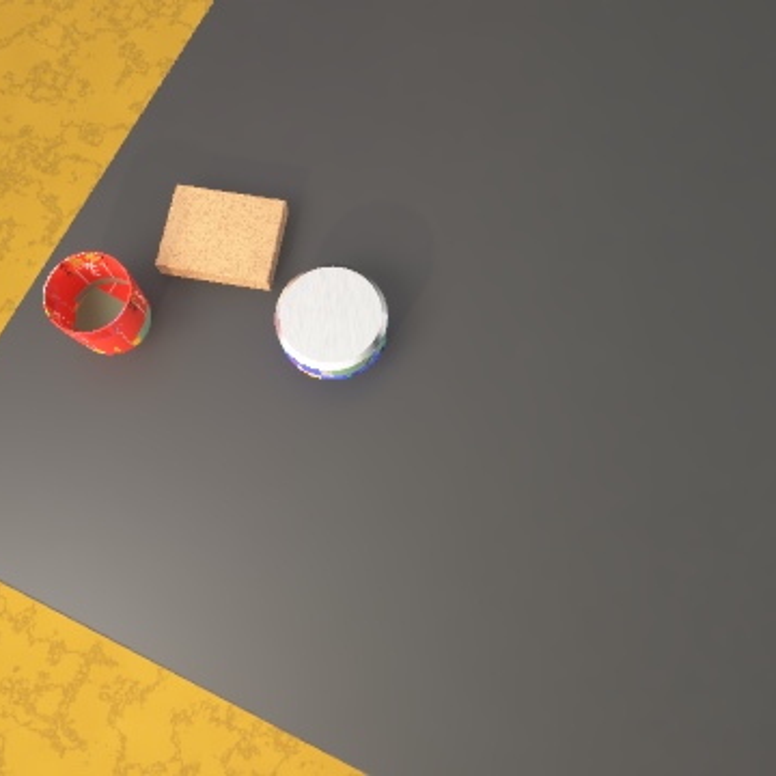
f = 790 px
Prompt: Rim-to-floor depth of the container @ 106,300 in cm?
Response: 5 centimeters

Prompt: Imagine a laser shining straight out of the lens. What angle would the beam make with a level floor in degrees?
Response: 75°

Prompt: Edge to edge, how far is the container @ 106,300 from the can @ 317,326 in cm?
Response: 10 centimeters

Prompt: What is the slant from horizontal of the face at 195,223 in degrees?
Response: 0°

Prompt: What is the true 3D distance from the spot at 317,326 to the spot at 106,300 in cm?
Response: 18 centimeters

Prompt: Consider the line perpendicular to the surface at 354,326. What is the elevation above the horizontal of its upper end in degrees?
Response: 90°

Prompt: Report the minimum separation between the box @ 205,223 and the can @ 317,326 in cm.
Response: 2 centimeters

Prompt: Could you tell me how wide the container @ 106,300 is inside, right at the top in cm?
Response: 6 centimeters

